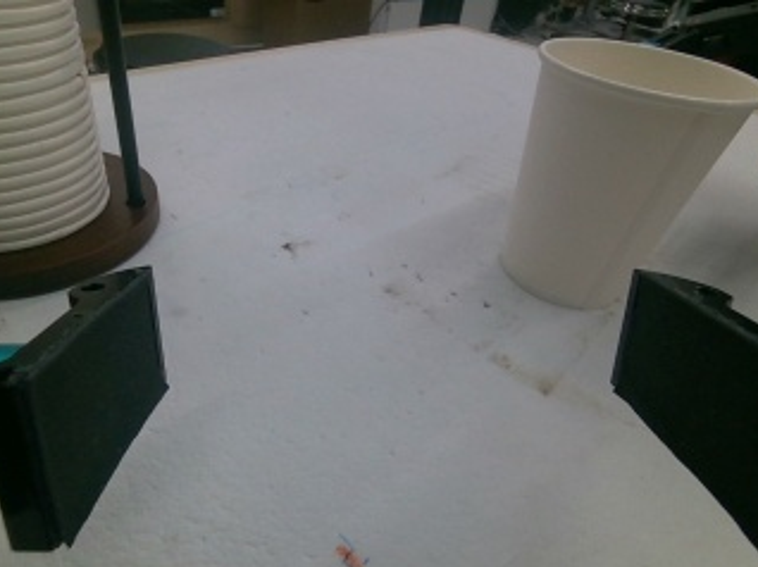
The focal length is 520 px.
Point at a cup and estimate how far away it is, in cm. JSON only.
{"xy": [623, 167], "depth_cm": 17.3}
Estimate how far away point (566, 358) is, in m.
0.19
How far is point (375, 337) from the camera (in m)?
0.19
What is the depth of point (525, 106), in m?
0.43
